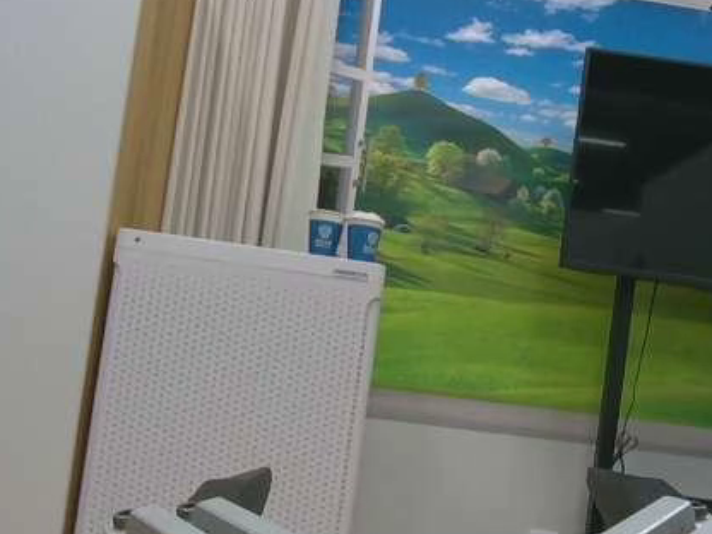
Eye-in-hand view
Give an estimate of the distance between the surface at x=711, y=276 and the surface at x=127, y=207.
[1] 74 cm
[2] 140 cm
2
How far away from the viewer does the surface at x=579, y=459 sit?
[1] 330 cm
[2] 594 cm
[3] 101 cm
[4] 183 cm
4
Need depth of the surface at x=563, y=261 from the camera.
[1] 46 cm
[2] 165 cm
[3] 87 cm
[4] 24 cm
2
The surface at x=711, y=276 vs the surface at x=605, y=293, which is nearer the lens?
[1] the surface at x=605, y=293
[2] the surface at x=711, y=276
2
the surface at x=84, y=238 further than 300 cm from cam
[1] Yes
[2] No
2
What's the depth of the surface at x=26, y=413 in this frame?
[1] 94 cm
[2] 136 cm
2
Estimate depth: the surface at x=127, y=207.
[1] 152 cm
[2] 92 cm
1
